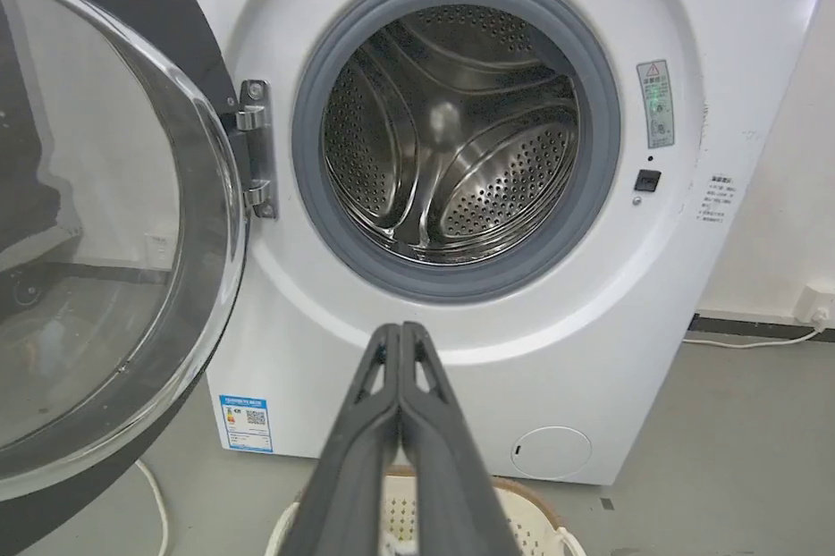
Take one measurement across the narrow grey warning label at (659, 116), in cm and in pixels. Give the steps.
Real size ≈ 7.9 cm
Endpoints: (651, 62), (664, 146)
Size in pixels = √((664 - 651)² + (146 - 62)²) = 85 px
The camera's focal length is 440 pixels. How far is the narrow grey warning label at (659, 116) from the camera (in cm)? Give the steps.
Distance = focal length × real size / size in pixels = 440 × 7.9 / 85 = 40.9 cm
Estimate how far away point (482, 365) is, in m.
0.548
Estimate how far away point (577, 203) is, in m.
0.463
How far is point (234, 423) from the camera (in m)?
0.631
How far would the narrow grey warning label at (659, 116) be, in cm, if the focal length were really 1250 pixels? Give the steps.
Distance = focal length × real size / size in pixels = 1250 × 7.9 / 85 = 116.2 cm
